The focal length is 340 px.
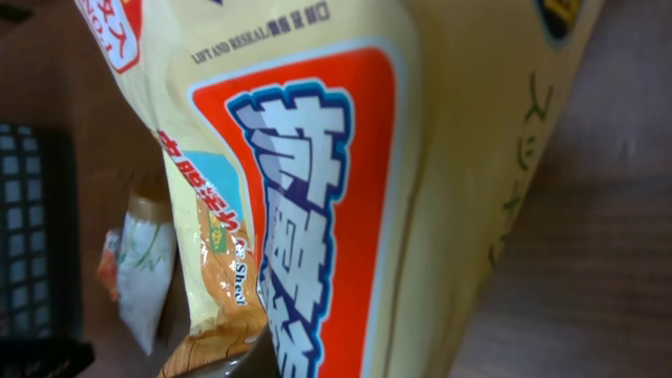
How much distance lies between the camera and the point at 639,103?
16.1 centimetres

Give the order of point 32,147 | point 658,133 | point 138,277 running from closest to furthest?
1. point 658,133
2. point 138,277
3. point 32,147

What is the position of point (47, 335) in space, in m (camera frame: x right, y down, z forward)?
(-0.418, 0.217, 0.494)

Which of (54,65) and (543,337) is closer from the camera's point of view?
(543,337)

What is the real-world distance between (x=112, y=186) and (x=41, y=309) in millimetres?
218

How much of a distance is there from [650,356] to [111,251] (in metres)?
0.483

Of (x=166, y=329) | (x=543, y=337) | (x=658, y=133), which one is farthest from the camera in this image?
(x=166, y=329)

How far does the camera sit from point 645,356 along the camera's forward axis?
0.167 m

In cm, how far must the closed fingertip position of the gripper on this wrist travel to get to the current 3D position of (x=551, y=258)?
15.0

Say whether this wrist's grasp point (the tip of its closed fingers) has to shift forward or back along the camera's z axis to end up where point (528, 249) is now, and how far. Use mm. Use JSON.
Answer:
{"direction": "forward", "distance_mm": 96}

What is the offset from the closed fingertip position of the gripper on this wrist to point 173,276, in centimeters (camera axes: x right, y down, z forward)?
(-18.2, 6.7, 29.3)

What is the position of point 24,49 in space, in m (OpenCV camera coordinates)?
(-0.546, -0.244, 0.599)

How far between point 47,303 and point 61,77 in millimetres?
342

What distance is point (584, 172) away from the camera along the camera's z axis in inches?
6.87

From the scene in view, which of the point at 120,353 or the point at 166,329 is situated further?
the point at 120,353

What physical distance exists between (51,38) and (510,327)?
714 mm

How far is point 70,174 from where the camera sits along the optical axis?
0.507 meters

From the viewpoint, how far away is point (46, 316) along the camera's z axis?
49.1 centimetres

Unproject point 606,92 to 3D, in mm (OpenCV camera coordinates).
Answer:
(136, -47, 168)

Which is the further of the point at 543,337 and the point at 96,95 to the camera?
the point at 96,95

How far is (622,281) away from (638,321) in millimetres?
20

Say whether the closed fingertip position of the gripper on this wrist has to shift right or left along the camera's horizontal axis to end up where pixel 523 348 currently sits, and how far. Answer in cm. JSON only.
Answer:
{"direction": "right", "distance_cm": 11.1}

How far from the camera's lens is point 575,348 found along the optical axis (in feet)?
0.597

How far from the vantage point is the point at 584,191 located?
0.574 ft

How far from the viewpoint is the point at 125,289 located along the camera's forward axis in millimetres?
366

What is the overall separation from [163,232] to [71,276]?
0.305 m

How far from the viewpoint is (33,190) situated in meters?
0.462
